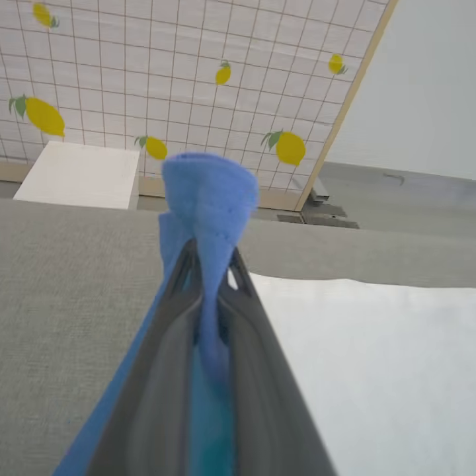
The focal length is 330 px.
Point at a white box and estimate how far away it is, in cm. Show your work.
Location: (81, 174)
Edge pixels: (30, 170), (137, 181)
Span in the image = sqrt((137 - 30)^2 + (181 - 170)^2) = 108 px
Real span ≈ 23.2 cm
Distance from the camera = focal length * real span / span in the image = 330 * 23.2 / 108 = 70.9 cm
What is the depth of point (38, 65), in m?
0.671
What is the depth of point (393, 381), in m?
0.236
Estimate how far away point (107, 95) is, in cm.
72.0
